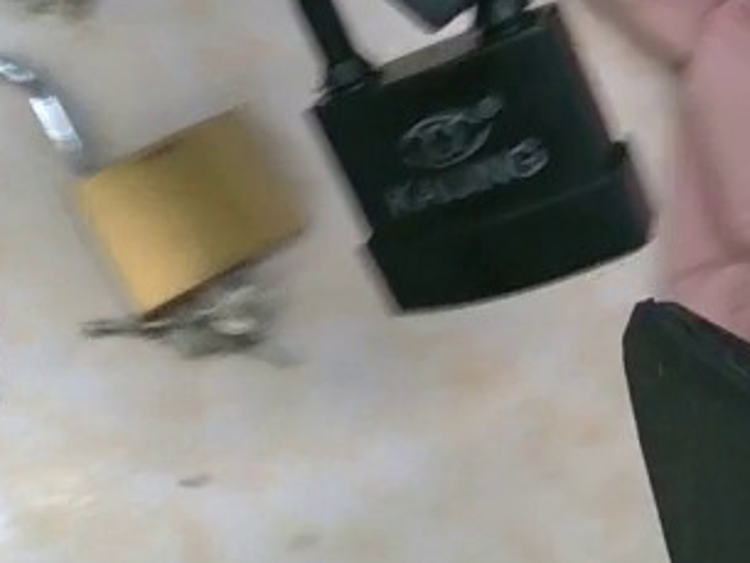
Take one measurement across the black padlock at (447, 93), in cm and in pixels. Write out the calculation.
Real size ~ 5.0 cm
Endpoints: (329, 140), (571, 44)
Size in the image = sqrt((571 - 329)**2 + (140 - 44)**2) = 260 px
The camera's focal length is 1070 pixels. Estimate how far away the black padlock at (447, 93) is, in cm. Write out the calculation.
Depth = focal length * real size / size in the image = 1070 * 5.0 / 260 = 20.6 cm
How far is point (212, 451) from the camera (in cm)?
34.6
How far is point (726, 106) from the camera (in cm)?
40.7
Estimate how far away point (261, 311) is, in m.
0.365
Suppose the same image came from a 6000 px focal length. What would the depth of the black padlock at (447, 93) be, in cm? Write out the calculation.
Depth = focal length * real size / size in the image = 6000 * 5.0 / 260 = 115.4 cm
